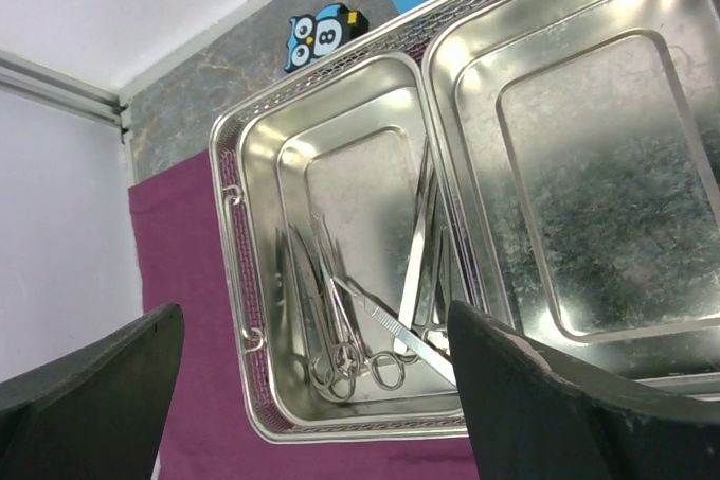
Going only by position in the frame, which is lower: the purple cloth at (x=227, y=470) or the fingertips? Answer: The purple cloth at (x=227, y=470)
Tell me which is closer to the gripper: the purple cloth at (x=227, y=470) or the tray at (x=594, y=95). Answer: The tray
